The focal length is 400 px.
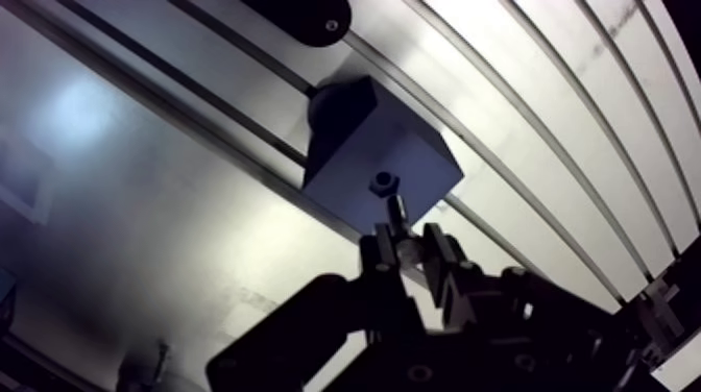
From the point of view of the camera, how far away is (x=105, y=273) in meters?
0.373

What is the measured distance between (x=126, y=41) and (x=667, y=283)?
2.773 metres

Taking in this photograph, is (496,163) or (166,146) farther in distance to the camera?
(496,163)

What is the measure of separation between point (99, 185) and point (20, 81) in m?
0.125

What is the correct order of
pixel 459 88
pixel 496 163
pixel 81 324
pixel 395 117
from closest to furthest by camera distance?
pixel 395 117 < pixel 459 88 < pixel 496 163 < pixel 81 324

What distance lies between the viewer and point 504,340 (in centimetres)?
8.9

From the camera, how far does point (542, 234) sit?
0.355 metres

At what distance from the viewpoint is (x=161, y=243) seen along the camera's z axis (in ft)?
1.150

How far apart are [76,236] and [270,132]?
235 millimetres

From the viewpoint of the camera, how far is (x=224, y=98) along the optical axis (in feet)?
0.948

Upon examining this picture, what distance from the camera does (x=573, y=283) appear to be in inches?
15.45

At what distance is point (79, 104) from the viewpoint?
27.5 cm

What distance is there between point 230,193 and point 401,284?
0.736 ft

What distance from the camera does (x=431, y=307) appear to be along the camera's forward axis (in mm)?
389

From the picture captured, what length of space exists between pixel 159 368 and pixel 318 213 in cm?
31.0

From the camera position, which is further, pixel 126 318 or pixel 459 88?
pixel 126 318

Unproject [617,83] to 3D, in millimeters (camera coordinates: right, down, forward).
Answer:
(243, -100, 272)

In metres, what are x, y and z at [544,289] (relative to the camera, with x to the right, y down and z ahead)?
(0.070, 0.030, 0.118)

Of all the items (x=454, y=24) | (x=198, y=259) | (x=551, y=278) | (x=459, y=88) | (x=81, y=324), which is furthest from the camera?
(x=81, y=324)

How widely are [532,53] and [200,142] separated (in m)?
0.266

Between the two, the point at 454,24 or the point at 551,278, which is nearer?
the point at 454,24

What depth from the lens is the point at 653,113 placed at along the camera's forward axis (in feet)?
0.945

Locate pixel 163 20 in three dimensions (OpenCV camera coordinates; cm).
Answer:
(-12.7, -13.3, 25.5)
